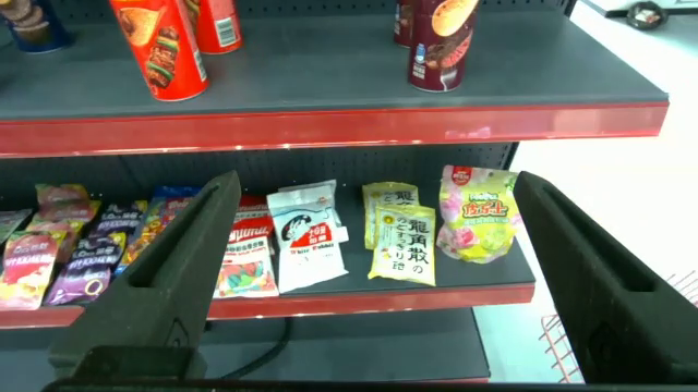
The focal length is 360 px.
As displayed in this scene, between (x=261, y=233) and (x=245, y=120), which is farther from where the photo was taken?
(x=261, y=233)

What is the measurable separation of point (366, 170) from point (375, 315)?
471 millimetres

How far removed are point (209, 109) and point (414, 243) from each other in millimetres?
515

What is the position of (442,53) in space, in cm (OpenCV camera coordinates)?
(10.6, -16.3, 40.2)

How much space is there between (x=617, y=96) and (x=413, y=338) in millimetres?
825

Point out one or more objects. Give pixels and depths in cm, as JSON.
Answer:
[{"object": "maroon can", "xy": [443, 45], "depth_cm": 39.6}]

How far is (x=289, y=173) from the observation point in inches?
34.64

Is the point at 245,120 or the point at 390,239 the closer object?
the point at 245,120

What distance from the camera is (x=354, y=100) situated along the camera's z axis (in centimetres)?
41.3

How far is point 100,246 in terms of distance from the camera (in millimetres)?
781

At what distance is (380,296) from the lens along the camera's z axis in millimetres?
722

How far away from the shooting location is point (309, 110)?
40.8 centimetres

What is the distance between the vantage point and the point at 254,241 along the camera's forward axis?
75.4 cm

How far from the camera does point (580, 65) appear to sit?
19.06 inches

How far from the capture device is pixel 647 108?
437 millimetres

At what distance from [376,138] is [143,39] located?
267mm

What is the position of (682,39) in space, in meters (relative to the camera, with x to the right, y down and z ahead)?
(2.358, -1.130, 2.543)

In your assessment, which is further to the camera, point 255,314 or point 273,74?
point 255,314
